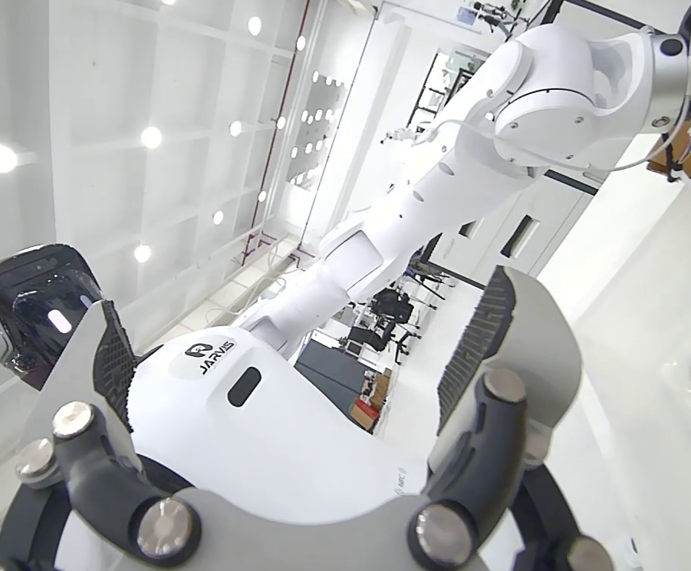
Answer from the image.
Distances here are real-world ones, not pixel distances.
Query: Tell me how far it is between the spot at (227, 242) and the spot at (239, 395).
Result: 6960 mm
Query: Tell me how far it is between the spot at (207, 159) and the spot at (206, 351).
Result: 5861 mm
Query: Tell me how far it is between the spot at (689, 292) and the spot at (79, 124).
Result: 4876 mm
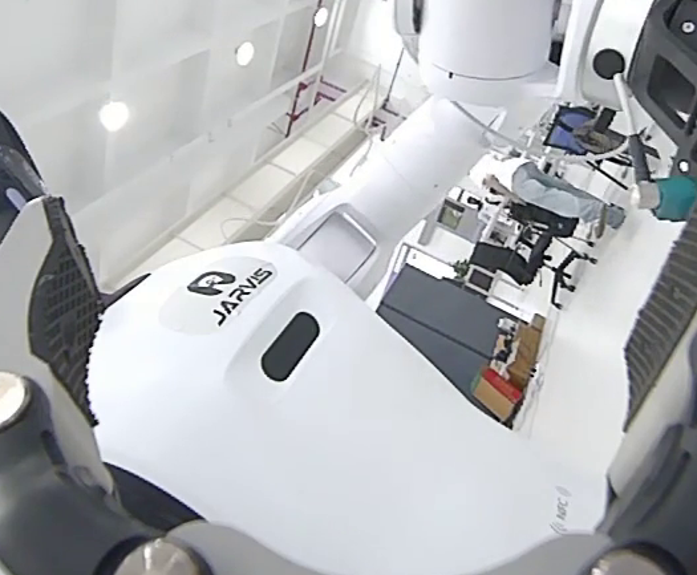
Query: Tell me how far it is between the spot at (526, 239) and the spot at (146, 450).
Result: 4536 mm
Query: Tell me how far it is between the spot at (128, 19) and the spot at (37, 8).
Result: 802 mm
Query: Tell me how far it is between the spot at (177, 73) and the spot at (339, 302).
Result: 5938 mm
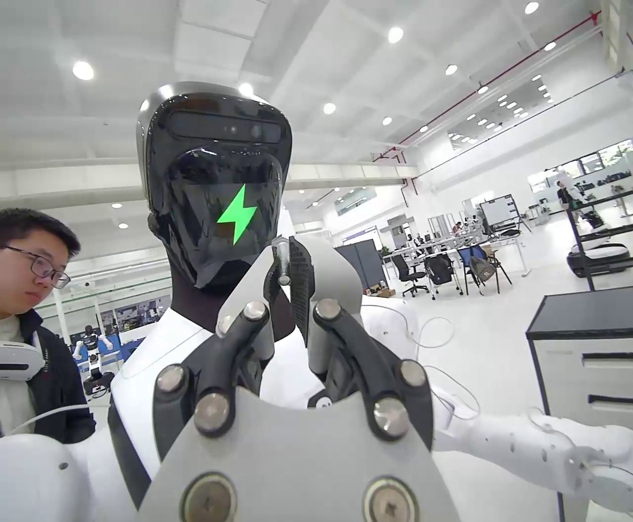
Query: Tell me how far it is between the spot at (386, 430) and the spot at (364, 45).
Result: 5156 mm
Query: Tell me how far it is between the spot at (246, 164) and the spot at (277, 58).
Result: 4762 mm
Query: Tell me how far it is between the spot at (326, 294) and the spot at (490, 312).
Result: 3585 mm
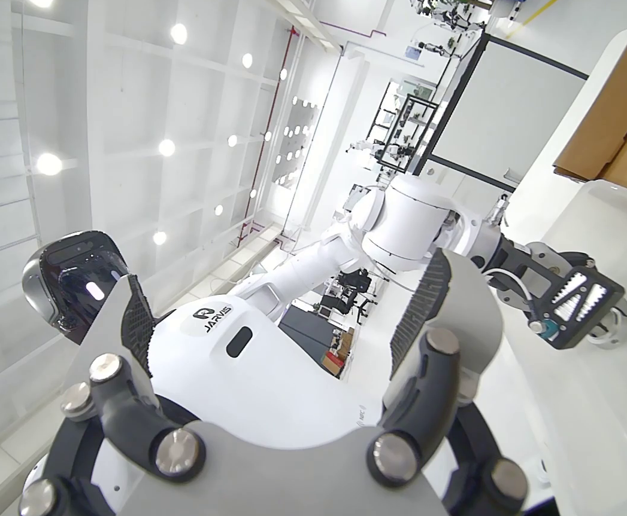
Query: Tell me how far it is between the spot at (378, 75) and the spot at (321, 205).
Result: 2980 mm
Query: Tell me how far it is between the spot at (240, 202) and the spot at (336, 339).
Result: 4213 mm
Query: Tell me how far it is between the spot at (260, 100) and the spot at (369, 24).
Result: 2664 mm
